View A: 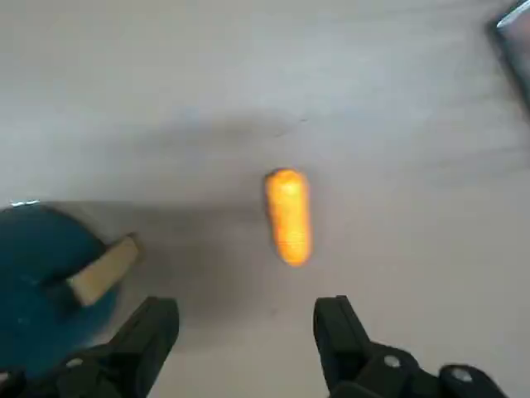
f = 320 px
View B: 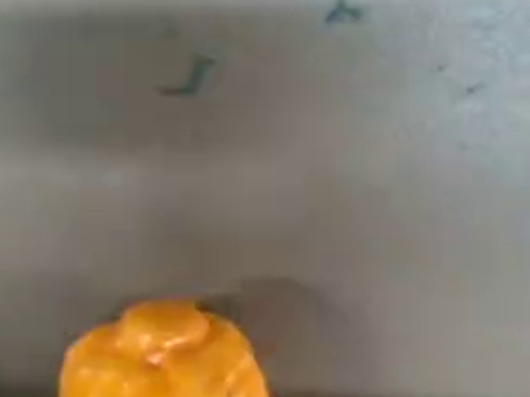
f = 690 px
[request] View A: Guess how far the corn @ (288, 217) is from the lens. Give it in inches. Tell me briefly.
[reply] Maybe 15.9 inches.
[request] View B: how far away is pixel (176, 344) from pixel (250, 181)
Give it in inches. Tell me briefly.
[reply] My estimate is 1.7 inches.
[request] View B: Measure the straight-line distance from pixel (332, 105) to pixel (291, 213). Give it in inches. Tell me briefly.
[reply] Close to 1.0 inches.
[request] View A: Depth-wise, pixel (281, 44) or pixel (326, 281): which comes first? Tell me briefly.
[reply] I'd say pixel (281, 44).
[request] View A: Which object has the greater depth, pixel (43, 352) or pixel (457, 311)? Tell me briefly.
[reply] It's pixel (457, 311).
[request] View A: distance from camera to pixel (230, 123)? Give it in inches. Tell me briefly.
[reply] 16.3 inches, roughly.
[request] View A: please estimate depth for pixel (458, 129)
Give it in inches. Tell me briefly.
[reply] Roughly 16.4 inches.
